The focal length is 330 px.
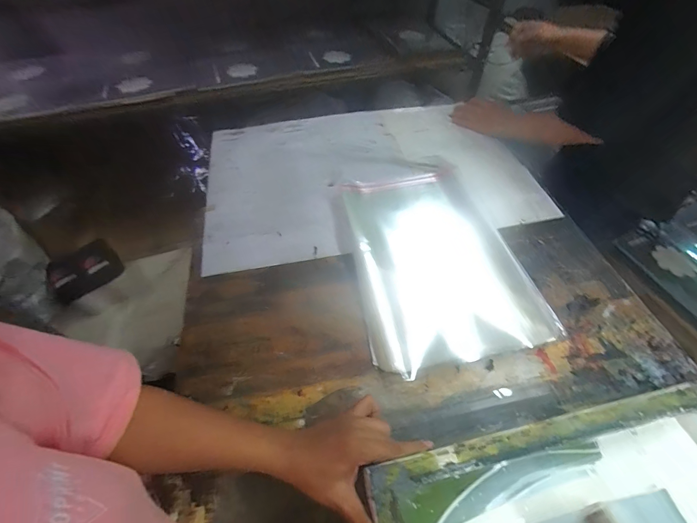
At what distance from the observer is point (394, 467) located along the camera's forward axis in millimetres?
346

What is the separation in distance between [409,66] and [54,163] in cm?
149.3

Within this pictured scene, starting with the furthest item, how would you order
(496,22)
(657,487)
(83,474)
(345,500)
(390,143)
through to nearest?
1. (496,22)
2. (390,143)
3. (657,487)
4. (345,500)
5. (83,474)

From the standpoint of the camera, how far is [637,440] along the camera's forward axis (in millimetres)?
410

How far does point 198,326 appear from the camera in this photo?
0.520m

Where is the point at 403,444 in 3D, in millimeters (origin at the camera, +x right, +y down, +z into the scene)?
(62, 207, 368)

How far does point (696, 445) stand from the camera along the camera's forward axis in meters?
0.404

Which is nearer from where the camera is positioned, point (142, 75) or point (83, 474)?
point (83, 474)

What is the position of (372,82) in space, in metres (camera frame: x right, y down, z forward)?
(0.100, -0.762, 1.385)

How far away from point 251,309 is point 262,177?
319 millimetres

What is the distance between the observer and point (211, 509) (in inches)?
15.01

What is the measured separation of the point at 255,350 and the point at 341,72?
1.241 metres

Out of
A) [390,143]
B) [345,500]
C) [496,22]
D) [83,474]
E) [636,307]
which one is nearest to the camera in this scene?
[83,474]

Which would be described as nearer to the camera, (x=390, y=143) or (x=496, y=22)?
(x=390, y=143)

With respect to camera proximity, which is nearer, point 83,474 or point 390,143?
point 83,474

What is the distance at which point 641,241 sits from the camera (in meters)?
1.060

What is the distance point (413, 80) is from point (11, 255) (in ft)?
5.605

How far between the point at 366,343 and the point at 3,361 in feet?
1.267

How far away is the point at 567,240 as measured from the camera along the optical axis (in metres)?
0.629

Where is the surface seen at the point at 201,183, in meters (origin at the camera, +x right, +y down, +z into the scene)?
(-0.840, -0.448, 1.863)

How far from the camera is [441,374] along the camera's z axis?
472 millimetres

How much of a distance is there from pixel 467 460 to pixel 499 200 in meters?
0.507

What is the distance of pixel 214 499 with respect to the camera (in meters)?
0.387
